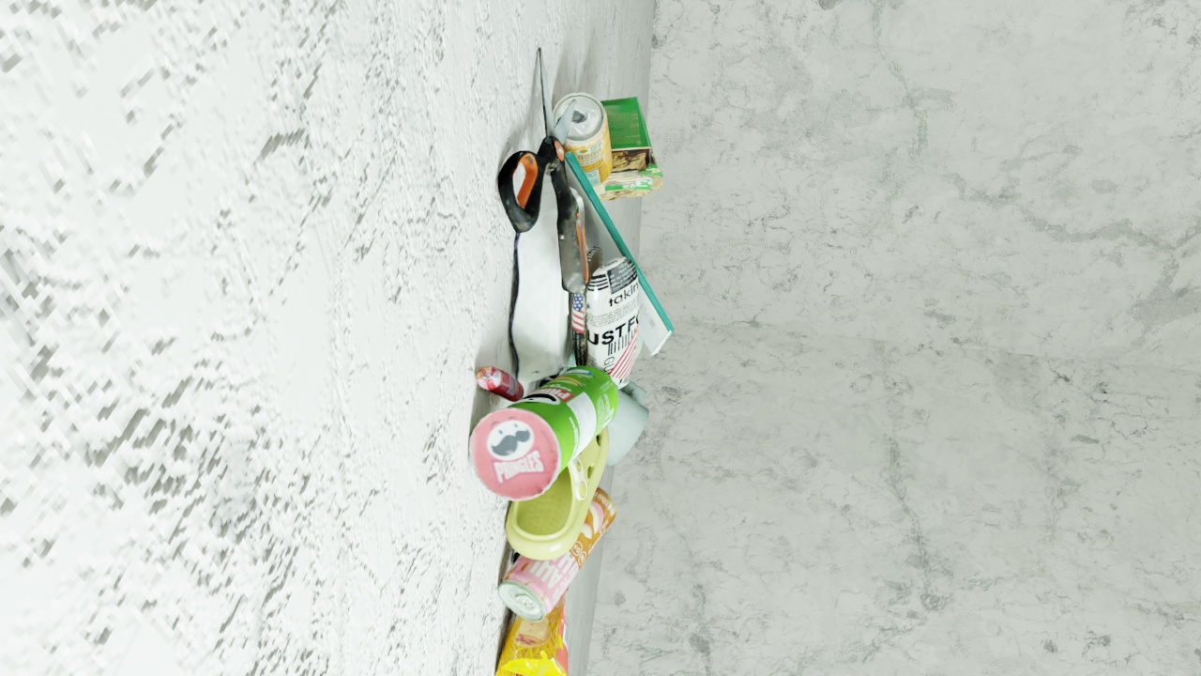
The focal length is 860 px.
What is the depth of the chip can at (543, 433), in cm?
75.0
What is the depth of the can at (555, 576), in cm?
88.6
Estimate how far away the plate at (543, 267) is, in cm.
84.7
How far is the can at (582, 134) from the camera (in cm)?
93.9
